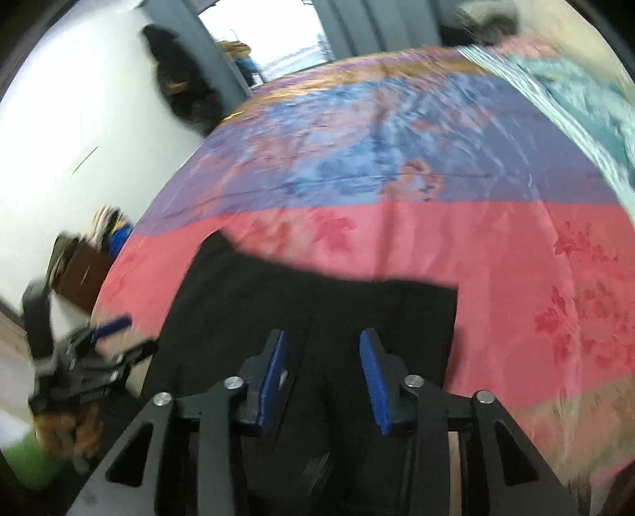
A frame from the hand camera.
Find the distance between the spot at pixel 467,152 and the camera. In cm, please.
33.6 cm.
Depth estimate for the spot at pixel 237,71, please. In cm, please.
215.3 cm.
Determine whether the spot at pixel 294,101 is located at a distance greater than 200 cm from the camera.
No.
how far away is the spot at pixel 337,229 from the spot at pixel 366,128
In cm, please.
31.6 cm.
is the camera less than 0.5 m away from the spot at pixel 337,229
Yes.
